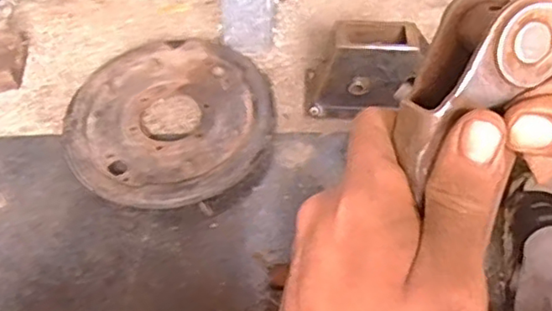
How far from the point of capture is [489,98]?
0.216m

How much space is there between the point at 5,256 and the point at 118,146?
20.4 centimetres

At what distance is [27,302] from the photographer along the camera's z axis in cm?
74.1

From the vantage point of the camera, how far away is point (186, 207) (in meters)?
0.819

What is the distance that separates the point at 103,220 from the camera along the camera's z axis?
807mm

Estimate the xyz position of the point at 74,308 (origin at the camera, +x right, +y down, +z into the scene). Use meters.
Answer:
(-0.243, 0.184, 0.739)

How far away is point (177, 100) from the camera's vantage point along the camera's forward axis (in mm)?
926

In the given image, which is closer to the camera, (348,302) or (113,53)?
(348,302)

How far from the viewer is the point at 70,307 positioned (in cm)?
74.0

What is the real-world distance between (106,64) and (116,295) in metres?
0.368

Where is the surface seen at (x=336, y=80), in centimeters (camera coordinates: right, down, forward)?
(8.8, -10.9, 88.1)

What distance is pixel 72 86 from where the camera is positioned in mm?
934

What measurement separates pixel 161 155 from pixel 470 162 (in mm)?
672

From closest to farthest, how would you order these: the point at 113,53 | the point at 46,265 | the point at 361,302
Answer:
1. the point at 361,302
2. the point at 46,265
3. the point at 113,53

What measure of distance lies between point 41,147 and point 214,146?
245 mm

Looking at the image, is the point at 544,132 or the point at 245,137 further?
the point at 245,137

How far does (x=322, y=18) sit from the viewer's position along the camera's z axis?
3.413 ft

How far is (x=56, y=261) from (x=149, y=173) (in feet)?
0.526

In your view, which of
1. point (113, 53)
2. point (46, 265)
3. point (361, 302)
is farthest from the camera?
point (113, 53)

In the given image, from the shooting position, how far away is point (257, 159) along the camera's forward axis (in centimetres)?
83.2

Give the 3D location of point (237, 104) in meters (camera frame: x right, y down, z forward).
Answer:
(-0.056, -0.075, 0.889)

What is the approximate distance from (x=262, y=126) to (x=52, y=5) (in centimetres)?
45.4
